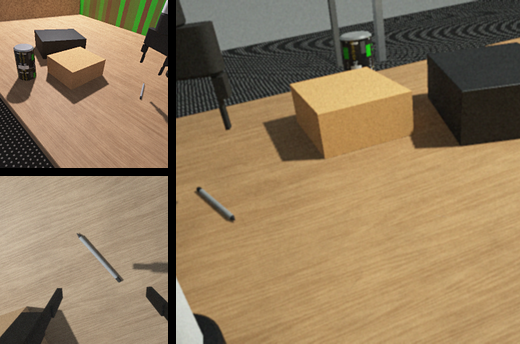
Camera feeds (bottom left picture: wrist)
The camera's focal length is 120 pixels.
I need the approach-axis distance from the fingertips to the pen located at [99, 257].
Roughly 96 mm.
